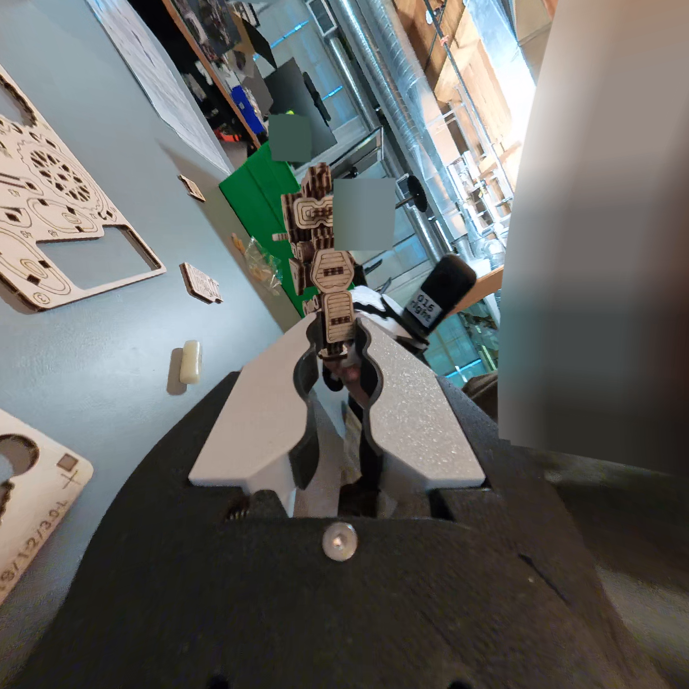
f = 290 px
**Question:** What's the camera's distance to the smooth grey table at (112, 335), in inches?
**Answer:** 4.9 in

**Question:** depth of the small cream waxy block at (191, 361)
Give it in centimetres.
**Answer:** 15.3 cm

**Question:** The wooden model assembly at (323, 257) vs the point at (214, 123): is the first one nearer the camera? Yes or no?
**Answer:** yes

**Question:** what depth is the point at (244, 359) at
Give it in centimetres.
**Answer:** 22.5 cm

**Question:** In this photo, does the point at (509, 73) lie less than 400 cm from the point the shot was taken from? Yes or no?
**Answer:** yes

